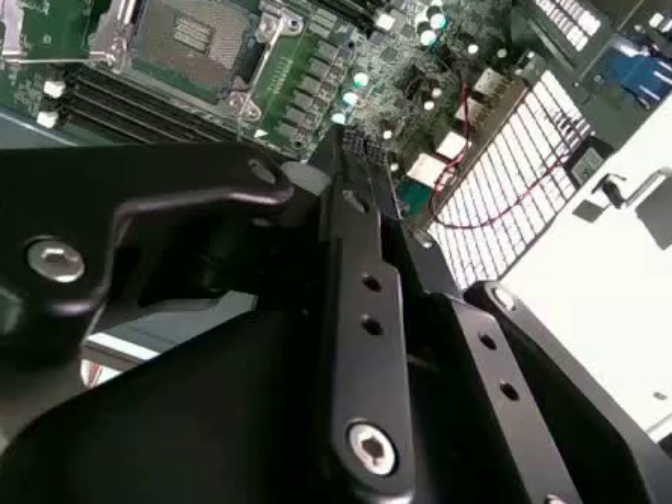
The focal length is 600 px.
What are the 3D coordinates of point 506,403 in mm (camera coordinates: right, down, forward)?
(25, 23, 90)

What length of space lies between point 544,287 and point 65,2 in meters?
0.366

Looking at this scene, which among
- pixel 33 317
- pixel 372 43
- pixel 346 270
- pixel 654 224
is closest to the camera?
pixel 33 317

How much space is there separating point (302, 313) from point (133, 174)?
0.115ft

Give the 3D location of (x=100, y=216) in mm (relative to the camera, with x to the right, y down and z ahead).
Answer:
(-33, -5, 83)

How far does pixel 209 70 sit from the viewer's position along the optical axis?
0.333 metres

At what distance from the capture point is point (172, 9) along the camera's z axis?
12.36 inches

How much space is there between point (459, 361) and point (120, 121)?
1.016 ft

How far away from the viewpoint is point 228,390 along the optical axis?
7.6 cm

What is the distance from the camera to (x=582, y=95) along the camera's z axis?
258mm

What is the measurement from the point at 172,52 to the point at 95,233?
0.276m

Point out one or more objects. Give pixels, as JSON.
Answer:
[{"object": "cpu", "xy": [304, 180]}]

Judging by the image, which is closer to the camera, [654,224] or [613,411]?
[613,411]

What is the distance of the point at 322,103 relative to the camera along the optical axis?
346 millimetres

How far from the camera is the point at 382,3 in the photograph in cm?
30.7

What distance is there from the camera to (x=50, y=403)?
6.9 centimetres

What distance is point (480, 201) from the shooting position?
296 mm

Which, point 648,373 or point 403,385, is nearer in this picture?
point 403,385
